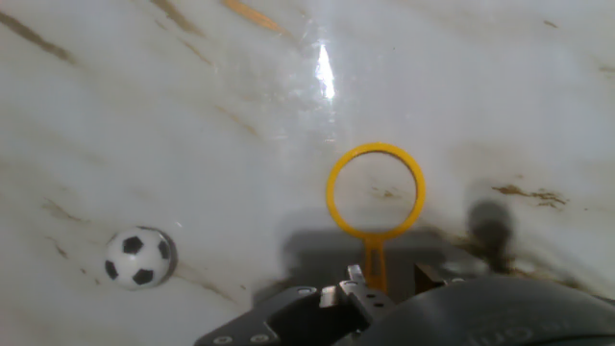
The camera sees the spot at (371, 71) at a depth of 260 millimetres.
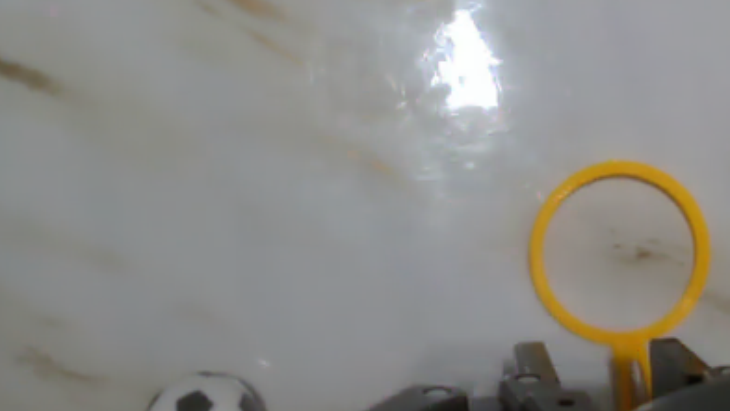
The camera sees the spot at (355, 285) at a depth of 281 millimetres.
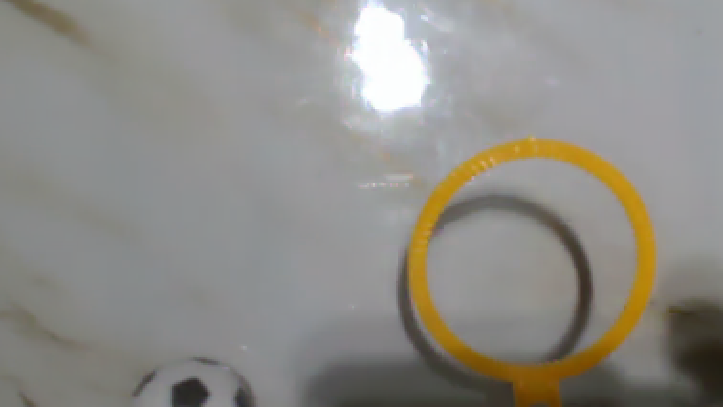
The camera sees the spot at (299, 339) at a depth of 269 millimetres.
